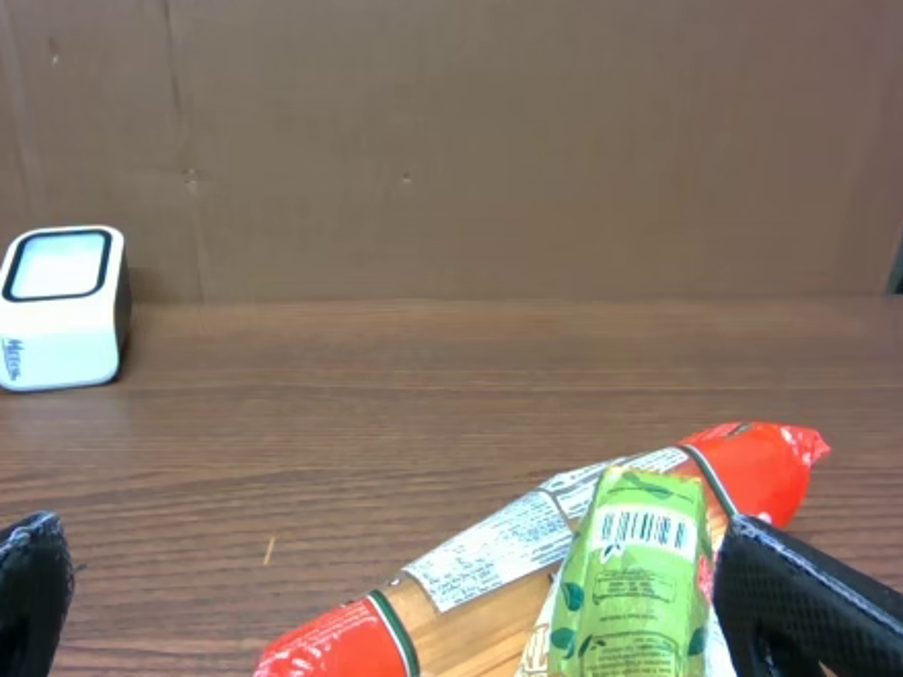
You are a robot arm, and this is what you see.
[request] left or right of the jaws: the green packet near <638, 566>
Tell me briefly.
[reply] Going by the photo, right.
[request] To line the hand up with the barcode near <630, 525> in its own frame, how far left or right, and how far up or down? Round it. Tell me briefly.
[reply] Go 9 cm right and 10 cm down.
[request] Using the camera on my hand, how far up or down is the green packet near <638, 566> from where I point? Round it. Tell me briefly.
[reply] That's 10 cm down, gripper frame.
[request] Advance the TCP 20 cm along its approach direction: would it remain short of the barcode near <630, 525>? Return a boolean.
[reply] False
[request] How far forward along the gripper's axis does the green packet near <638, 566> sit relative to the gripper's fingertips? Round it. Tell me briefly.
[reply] It's 10 cm.
